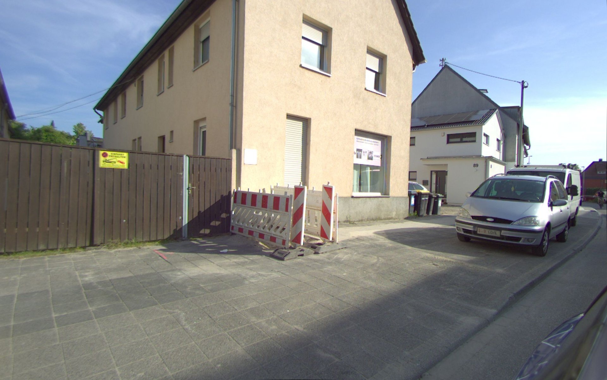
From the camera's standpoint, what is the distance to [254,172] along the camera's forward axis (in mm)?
7672

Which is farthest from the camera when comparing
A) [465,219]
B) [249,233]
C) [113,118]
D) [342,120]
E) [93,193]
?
[113,118]

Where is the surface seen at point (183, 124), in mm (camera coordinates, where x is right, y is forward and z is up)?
(-3829, 10393, 1970)

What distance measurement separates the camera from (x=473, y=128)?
2160 cm

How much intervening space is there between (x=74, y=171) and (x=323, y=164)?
595 cm

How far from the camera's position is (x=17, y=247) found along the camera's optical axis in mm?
4947

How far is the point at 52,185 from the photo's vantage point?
521cm

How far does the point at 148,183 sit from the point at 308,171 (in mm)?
4234

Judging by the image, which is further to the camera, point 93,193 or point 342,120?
point 342,120

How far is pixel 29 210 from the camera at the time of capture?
16.3ft

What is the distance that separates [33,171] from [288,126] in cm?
542

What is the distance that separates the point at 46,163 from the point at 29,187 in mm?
431

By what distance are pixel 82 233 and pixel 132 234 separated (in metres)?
1.04

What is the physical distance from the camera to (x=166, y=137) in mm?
11779

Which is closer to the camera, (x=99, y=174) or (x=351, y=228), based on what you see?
(x=99, y=174)

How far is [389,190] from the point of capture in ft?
37.5

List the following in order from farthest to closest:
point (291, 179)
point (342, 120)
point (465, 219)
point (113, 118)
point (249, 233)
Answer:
point (113, 118) > point (342, 120) > point (291, 179) > point (465, 219) > point (249, 233)

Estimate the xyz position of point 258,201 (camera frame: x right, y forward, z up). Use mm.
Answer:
(-880, 6678, -316)

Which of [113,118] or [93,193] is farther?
[113,118]

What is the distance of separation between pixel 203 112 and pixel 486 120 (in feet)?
64.4

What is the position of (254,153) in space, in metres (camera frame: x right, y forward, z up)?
(-1.09, 7.64, 0.77)

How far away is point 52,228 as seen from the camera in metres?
5.20

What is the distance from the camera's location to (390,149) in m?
11.4
